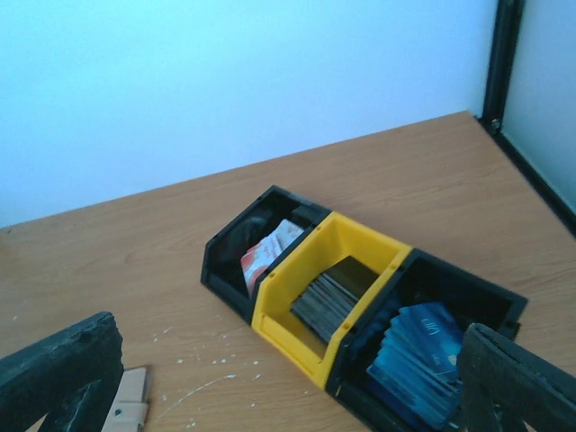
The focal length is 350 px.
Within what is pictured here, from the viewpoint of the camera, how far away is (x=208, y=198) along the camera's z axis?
2.335ft

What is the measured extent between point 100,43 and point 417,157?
0.581 meters

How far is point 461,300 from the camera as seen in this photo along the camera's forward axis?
37.3 cm

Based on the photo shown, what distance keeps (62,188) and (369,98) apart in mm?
701

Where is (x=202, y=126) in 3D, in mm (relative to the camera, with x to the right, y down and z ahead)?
(-169, -175, 703)

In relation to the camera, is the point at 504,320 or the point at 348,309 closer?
the point at 504,320

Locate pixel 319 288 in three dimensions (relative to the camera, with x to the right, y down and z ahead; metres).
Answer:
(0.043, 0.098, 0.468)

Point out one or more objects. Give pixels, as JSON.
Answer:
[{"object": "white-and-red cards", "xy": [271, 251]}]

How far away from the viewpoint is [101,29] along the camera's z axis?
1.872ft

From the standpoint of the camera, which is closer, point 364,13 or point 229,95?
point 364,13

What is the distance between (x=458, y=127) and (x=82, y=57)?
68.9cm

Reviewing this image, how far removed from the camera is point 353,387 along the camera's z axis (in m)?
0.346

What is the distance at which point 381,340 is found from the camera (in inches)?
15.58

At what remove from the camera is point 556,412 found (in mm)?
61

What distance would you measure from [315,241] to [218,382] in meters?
0.212

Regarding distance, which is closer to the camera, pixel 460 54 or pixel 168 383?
pixel 168 383

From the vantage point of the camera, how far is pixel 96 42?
585mm

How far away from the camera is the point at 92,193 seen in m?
0.810
